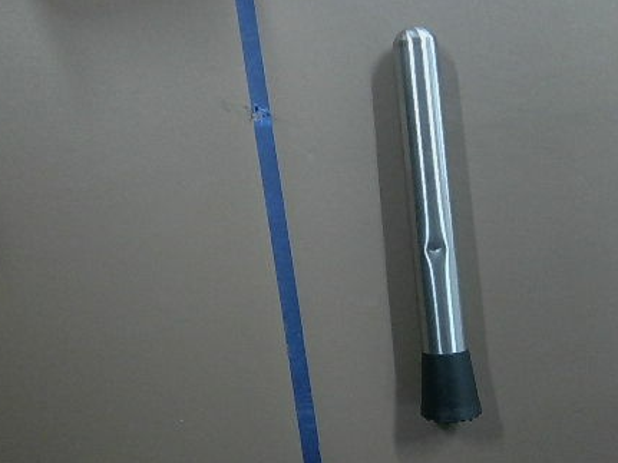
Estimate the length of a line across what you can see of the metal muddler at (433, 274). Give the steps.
Real size ≈ 20.5 cm
Edges: (403, 32), (452, 421)
Size in pixels = √((452 - 403)² + (421 - 32)²) = 392 px
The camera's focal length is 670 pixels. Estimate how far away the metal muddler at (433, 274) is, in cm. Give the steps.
Depth = focal length × real size / size in pixels = 670 × 20.5 / 392 = 35.0 cm
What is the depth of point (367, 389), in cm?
36.8
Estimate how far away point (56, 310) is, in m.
0.357
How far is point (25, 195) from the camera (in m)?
0.355
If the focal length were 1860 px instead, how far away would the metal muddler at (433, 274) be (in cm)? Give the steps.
Depth = focal length × real size / size in pixels = 1860 × 20.5 / 392 = 97.3 cm
